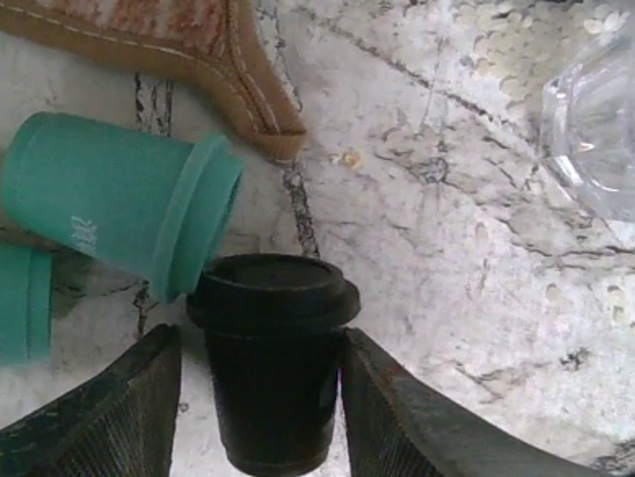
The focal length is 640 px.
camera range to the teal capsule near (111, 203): 11.8 cm
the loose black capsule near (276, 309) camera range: 12.3 cm
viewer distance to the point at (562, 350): 16.9 cm
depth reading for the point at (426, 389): 10.4 cm
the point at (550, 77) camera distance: 16.4 cm
